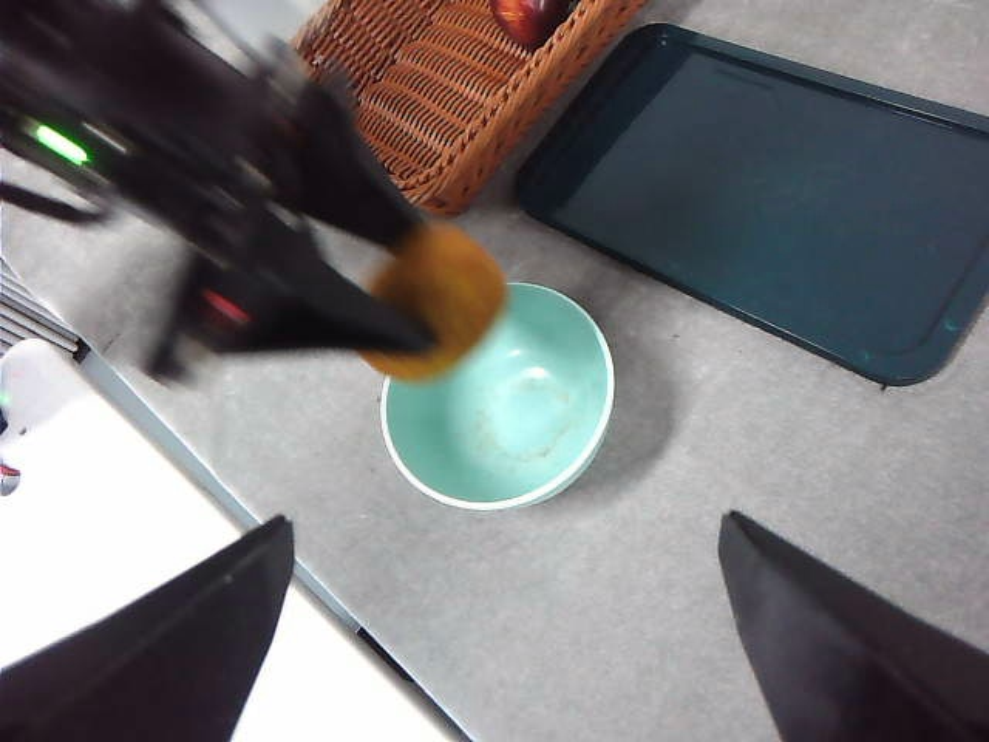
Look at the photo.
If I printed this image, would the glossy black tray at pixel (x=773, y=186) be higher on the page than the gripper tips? Yes
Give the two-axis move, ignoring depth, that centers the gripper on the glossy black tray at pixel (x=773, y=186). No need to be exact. Right: 152 mm and up: 25 mm
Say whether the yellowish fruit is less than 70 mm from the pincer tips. No
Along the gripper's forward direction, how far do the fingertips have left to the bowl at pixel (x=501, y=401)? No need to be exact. Around 259 mm
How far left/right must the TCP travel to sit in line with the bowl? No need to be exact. Left: 4 mm
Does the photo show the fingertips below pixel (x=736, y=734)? No
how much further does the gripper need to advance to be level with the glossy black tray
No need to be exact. Around 305 mm
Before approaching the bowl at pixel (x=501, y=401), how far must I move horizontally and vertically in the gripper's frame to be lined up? Left: 4 mm and down: 89 mm
